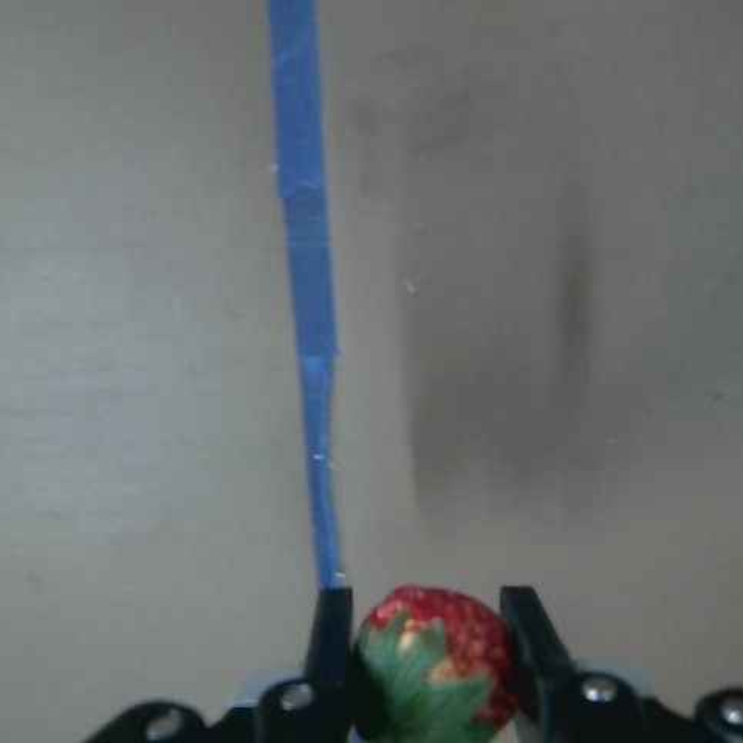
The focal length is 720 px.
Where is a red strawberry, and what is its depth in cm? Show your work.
Pixel: (434, 650)
Edge pixels: (361, 664), (510, 664)
Size in pixels = 510 - 361 = 149 px
True size ≈ 2.7 cm
Depth = focal length × true size / size in pixels = 720 × 2.7 / 149 = 13.0 cm
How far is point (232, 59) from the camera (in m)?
0.153
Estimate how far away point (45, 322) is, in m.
0.172
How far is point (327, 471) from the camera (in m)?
0.186
